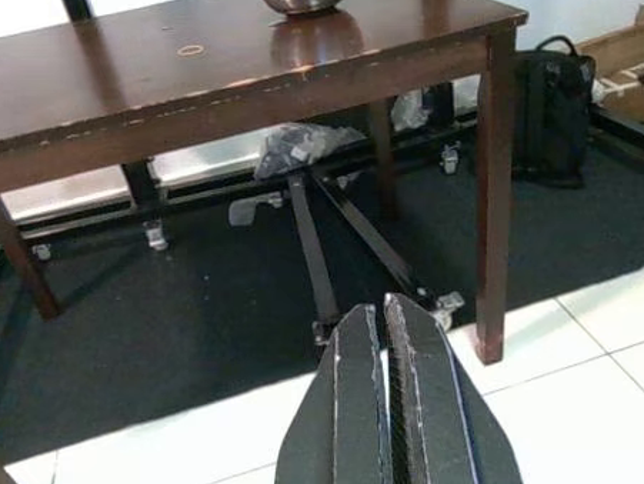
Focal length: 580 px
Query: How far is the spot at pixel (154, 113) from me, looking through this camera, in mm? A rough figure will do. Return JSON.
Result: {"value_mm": 679}
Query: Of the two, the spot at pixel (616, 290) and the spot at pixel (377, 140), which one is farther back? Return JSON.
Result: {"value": "spot at pixel (377, 140)"}
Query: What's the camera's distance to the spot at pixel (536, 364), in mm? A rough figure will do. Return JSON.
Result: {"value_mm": 1098}
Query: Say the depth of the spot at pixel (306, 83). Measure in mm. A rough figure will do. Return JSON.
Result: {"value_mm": 704}
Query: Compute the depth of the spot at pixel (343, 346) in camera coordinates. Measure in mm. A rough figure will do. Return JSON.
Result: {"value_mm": 89}
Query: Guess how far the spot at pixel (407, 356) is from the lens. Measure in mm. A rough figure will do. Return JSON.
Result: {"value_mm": 86}
